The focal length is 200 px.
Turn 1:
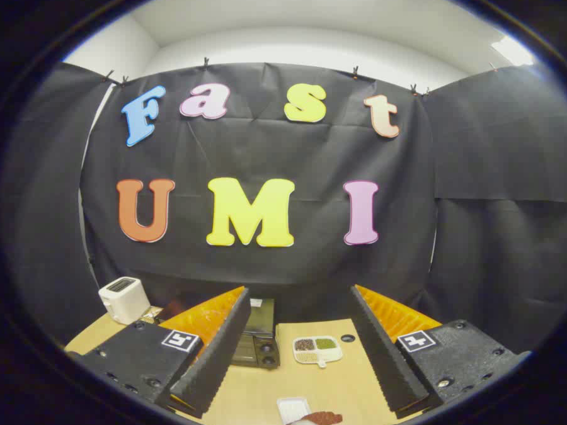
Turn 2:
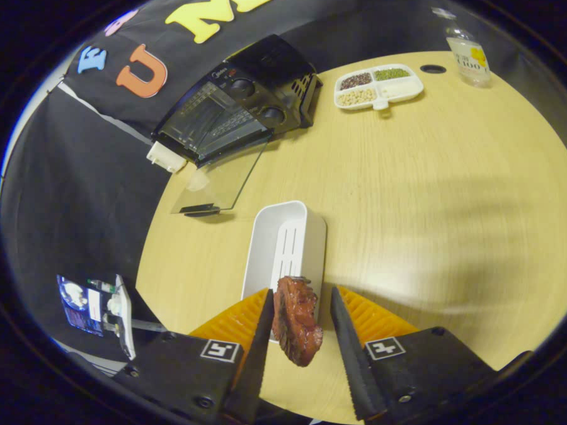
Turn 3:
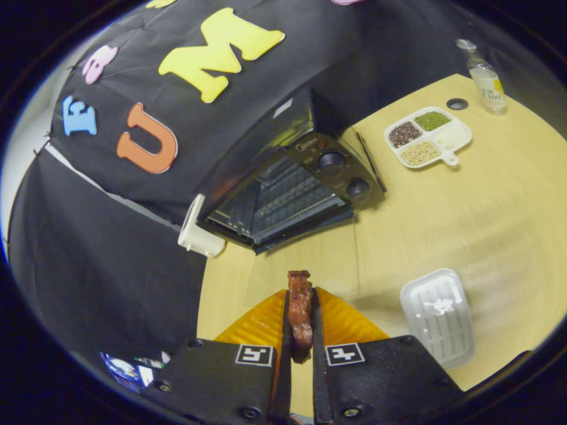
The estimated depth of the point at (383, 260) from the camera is 26.8 cm.
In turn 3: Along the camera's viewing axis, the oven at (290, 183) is 49.6 cm out.
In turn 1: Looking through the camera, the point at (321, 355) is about 48.1 cm away.
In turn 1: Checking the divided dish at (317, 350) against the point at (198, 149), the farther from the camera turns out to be the point at (198, 149).
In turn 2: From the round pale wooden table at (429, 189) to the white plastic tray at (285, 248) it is 16.8 cm.
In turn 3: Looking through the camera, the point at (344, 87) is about 46.9 cm away.
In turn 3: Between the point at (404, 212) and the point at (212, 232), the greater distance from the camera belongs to the point at (212, 232).
